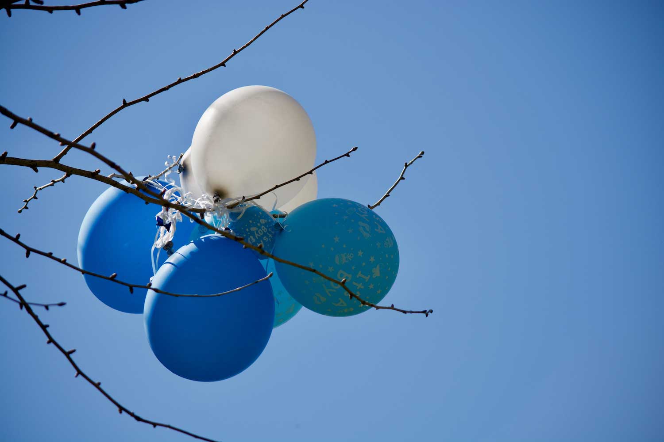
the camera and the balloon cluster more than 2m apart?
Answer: No
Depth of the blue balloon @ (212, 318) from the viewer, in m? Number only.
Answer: 1.63
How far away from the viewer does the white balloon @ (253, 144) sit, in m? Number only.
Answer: 1.73
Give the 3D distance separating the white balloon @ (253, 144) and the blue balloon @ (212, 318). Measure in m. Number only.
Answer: 0.36
